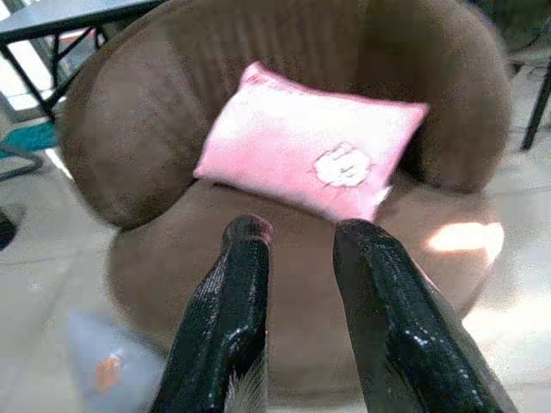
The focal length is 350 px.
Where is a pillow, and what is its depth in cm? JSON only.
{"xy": [318, 151], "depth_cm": 58.7}
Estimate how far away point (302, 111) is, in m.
0.64
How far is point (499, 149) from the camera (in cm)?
58.5
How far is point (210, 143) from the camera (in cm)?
70.5
